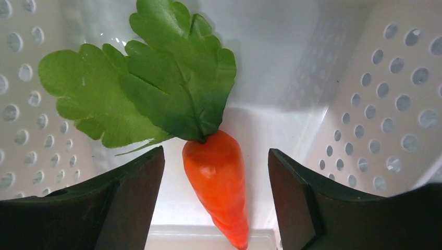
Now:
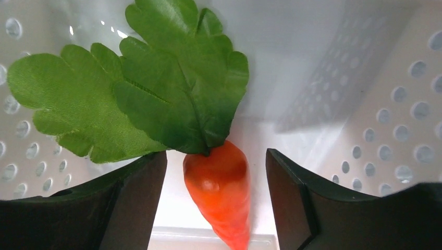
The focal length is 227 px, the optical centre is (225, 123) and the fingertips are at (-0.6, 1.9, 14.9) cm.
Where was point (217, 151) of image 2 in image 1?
[212, 139]
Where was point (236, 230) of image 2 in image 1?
[234, 218]
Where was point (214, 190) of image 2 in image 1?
[211, 175]
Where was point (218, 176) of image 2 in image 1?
[213, 162]
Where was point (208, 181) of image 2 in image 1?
[205, 166]
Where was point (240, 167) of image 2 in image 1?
[234, 155]
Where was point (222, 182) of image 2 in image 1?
[218, 168]
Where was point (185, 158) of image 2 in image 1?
[184, 145]
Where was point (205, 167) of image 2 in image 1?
[202, 153]
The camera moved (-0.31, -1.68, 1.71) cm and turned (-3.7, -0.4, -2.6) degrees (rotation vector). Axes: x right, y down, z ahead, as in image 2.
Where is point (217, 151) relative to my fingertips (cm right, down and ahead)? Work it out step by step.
Same point in image 1: (212, 139)
Lens distortion: small
Corrected for the turn = (212, 139) rotated by (3.7, 0.4, 2.6) degrees = (213, 124)
Disparity in y = 124 − 151 = -27 px
Pixels from centre = 124 − 123 = 1 px
Depth = (focal length × move down − pixels from centre × move ahead) / disparity = (227 × (-1.68) − 1 × 1.71) / (-27) = (-381.36 − 1.71) / (-27) = -383.07 / (-27) = 14.2 cm
Right of the camera = (x − centre x) × depth / focal length = (217 − 225) × 14.2 / 227 = -0.5 cm
Down from the camera = (y − centre y) × depth / focal length = (151 − 123) × 14.2 / 227 = 1.8 cm
From the fingertips = (right, down, depth) − fingertips = (-0.5, 1.8, 14.2) − (-0.6, 1.9, 14.9) = (0.1, -0.1, -0.7) cm
Would closing now pinch that exact spot? yes
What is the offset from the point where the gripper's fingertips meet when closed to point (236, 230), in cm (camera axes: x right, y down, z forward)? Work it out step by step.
Same point in image 1: (234, 218)
Lens distortion: small
Corrected for the turn = (234, 218) rotated by (3.7, 0.4, 2.6) degrees = (231, 202)
Disparity in y = 202 − 230 = -28 px
Pixels from centre = 202 − 123 = 79 px
Depth = (focal length × move down − pixels from centre × move ahead) / disparity = (227 × (-1.68) − 79 × 1.71) / (-28) = (-381.36 − 135.09) / (-28) = -516.45 / (-28) = 18.4 cm
Right of the camera = (x − centre x) × depth / focal length = (236 − 225) × 18.4 / 227 = 0.9 cm
Down from the camera = (y − centre y) × depth / focal length = (230 − 123) × 18.4 / 227 = 8.7 cm
From the fingertips = (right, down, depth) − fingertips = (0.9, 8.7, 18.4) − (-0.6, 1.9, 14.9) = (1.5, 6.8, 3.5) cm
Would closing now pinch that exact spot? no
